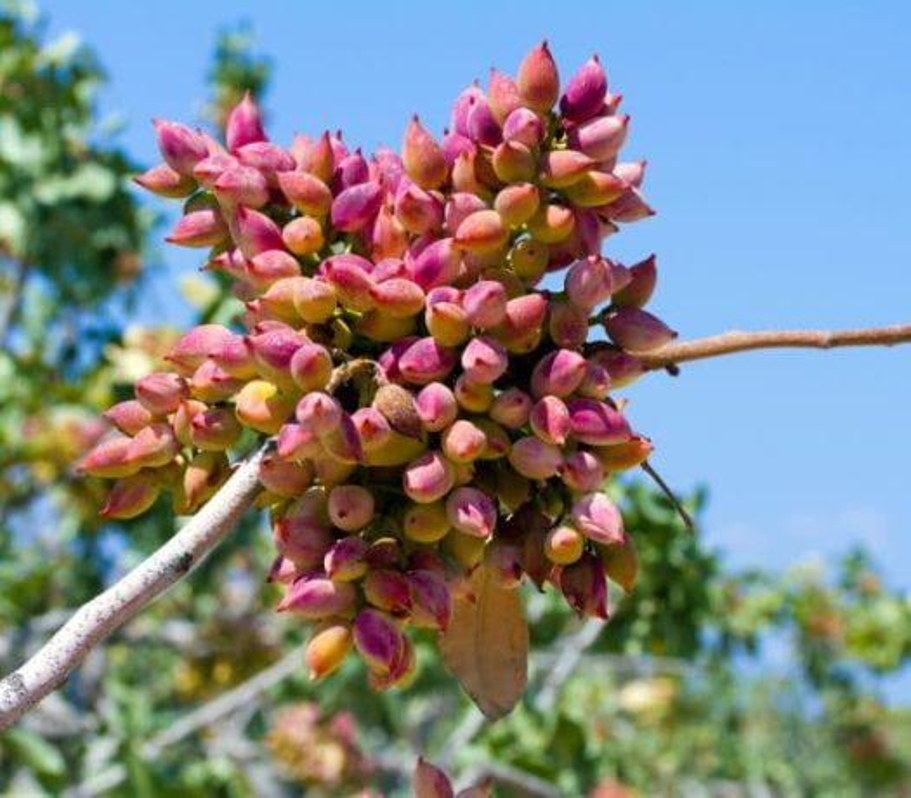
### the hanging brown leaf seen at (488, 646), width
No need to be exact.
approx. 0.03 metres

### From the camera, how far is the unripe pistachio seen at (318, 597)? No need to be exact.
approx. 0.73 metres

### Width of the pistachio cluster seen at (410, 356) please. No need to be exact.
approx. 0.17 metres

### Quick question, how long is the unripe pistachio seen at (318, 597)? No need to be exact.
approx. 0.02 metres

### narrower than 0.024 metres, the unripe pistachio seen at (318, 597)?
yes

